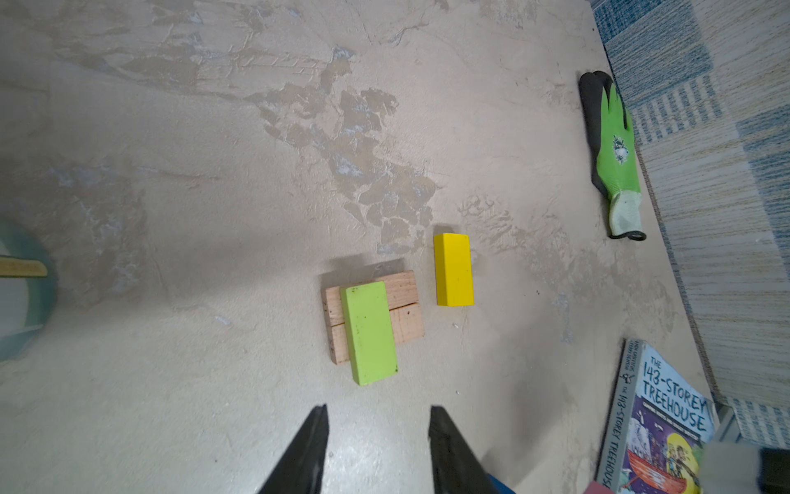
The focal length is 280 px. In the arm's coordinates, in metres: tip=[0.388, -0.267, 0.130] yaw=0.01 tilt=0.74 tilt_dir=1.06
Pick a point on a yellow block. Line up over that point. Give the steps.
Yellow block: at (451, 244)
Where the gripper would land: (308, 340)
Offset right in the picture ≈ 0.121 m
Offset up in the picture ≈ 0.071 m
Picture right, in the arm's axes = (cos(yaw), sin(yaw)) = (cos(0.01), sin(0.01)) = (1.000, 0.010)
Picture up, in the arm's axes = (-sin(yaw), cos(yaw)) = (-0.010, 1.000)
Move = offset right × picture right + offset up × picture up = 0.121 × (1.000, 0.010) + 0.071 × (-0.010, 1.000) = (0.120, 0.072) m
Target = tip + move = (0.388, -0.267) + (0.120, 0.072) = (0.508, -0.195) m
Distance to move = √(0.120² + 0.072²) = 0.140 m
Lined up to begin with (within 0.02 m)? 0.140 ≥ 0.02, so no
